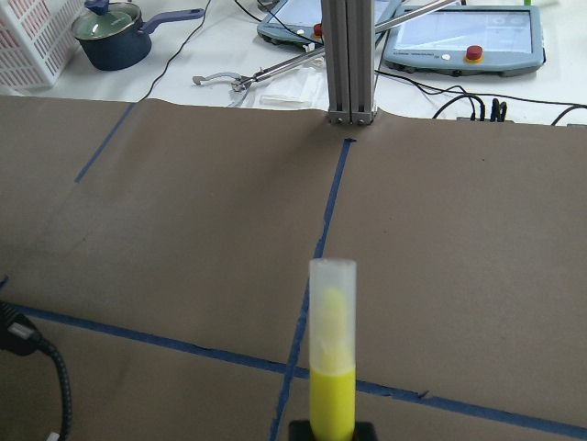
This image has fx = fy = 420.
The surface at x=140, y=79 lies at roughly 100 centimeters from the camera.
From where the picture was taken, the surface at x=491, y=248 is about 48 centimeters away.
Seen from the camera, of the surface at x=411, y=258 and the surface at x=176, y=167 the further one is the surface at x=176, y=167.
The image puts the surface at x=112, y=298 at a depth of 51 centimeters.
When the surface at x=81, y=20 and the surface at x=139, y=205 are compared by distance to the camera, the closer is the surface at x=139, y=205.
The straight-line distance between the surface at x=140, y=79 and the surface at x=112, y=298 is 66 centimeters.
